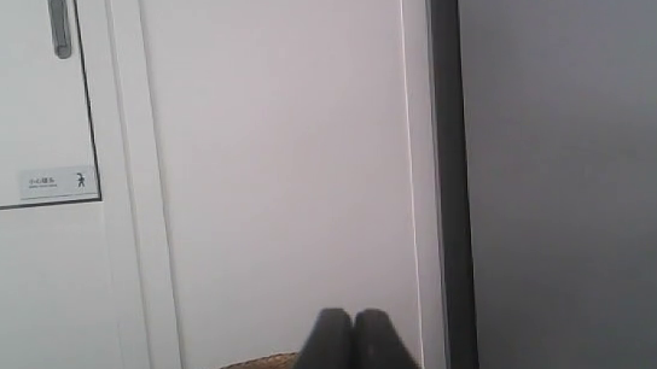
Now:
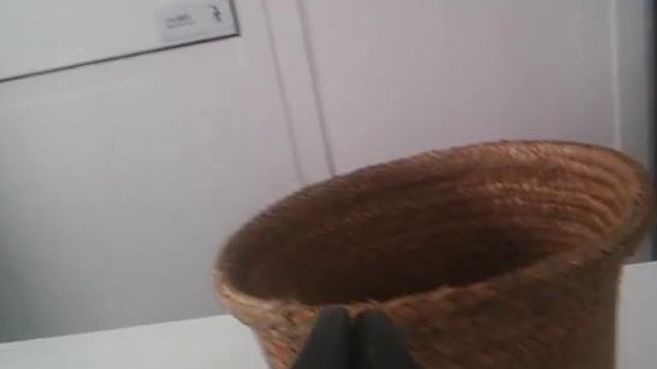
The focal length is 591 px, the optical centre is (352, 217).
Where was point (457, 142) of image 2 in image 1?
[291, 303]
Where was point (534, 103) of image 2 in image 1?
[354, 272]
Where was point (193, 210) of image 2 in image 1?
[31, 361]
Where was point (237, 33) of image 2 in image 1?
[99, 197]
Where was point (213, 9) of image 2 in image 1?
[78, 175]
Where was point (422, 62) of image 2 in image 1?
[265, 234]
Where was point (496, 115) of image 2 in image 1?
[325, 281]
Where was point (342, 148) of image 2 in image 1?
[189, 305]
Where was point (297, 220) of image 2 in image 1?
out of view
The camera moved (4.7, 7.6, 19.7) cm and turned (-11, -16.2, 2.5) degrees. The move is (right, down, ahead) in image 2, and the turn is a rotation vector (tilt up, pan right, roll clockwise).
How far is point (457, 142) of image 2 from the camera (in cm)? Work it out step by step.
In image 1: (291, 303)
Lens distortion: small
Corrected for the turn = (291, 303) rotated by (11, 16.2, -2.5) degrees = (461, 187)
Shift in y = 187 - 142 = 45 px
Pixels from centre = 187 - 217 = -30 px
Depth = (focal length * move down - pixels from centre * move ahead) / shift = (591 * 7.6 - (-30) * 19.7) / 45 = (4491.6 - (-591)) / 45 = 5082.6 / 45 = 112.9 cm
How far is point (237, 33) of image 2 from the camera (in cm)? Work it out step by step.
In image 1: (99, 197)
Lens distortion: small
Corrected for the turn = (99, 197) rotated by (11, 16.2, -2.5) degrees = (274, 94)
Shift in y = 94 - 33 = 61 px
Pixels from centre = 94 - 217 = -123 px
Depth = (focal length * move down - pixels from centre * move ahead) / shift = (591 * 7.6 - (-123) * 19.7) / 61 = (4491.6 - (-2423.1)) / 61 = 6914.7 / 61 = 113.4 cm
